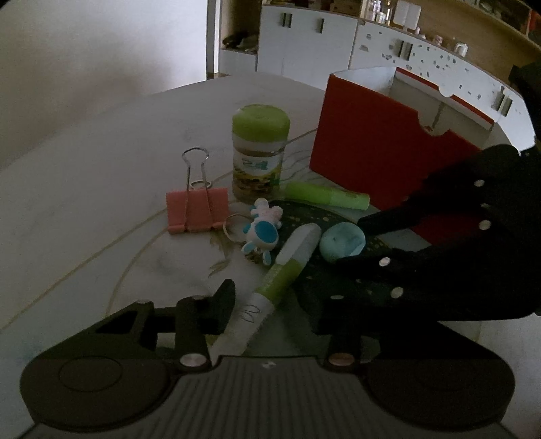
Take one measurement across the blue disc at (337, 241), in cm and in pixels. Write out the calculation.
True size ~ 3.7 cm
Edge pixels: (318, 248), (364, 233)
Size in the image = sqrt((364 - 318)**2 + (248 - 233)**2) = 48 px
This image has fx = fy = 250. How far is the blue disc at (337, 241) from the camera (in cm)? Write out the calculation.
Depth = focal length * true size / size in the image = 250 * 3.7 / 48 = 19.3 cm
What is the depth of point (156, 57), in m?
0.85
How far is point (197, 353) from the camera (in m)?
0.06
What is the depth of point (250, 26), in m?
2.22
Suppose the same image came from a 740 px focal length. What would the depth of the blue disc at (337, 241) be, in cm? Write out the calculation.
Depth = focal length * true size / size in the image = 740 * 3.7 / 48 = 57.0 cm
